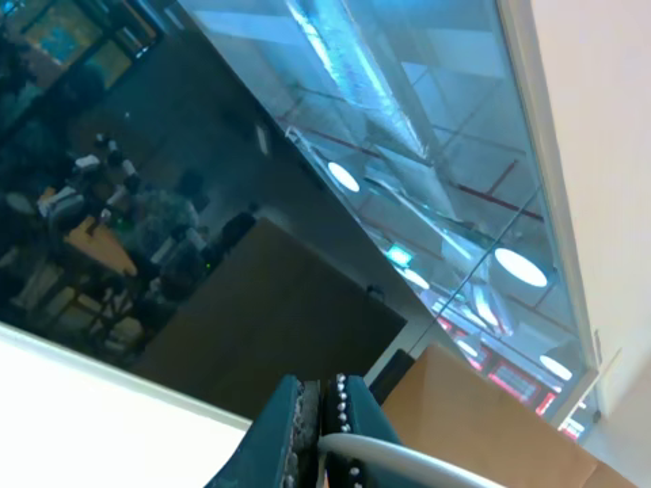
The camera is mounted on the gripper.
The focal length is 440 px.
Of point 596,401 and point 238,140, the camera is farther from point 596,401.
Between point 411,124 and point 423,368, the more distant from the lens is point 411,124.
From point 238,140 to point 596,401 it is 318.2 centimetres.
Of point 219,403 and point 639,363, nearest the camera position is point 219,403.
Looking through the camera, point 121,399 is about 64.0 centimetres away.
